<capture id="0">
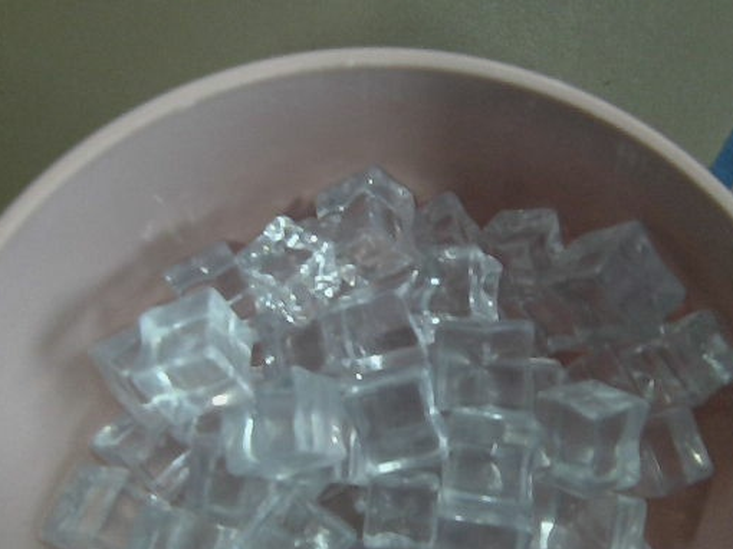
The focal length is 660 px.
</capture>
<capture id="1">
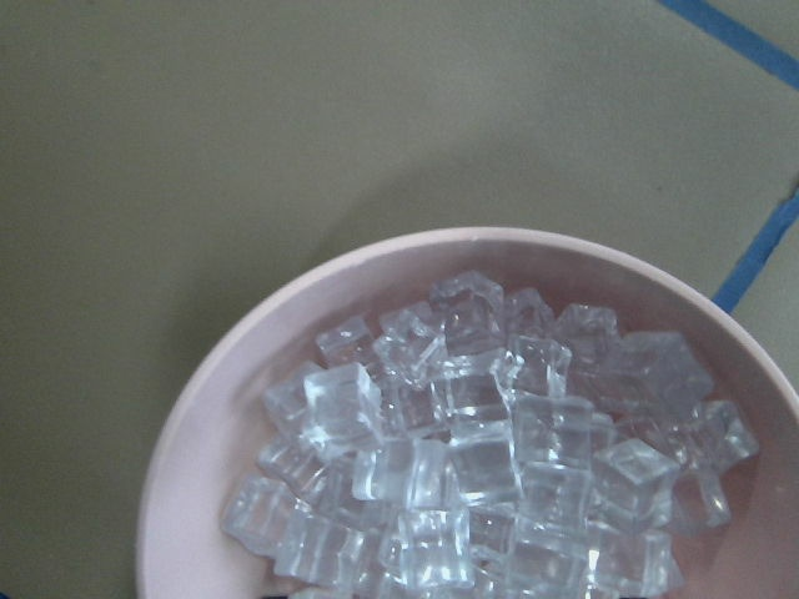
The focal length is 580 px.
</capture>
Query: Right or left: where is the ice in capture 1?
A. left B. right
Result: A
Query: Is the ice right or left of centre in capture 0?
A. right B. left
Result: A
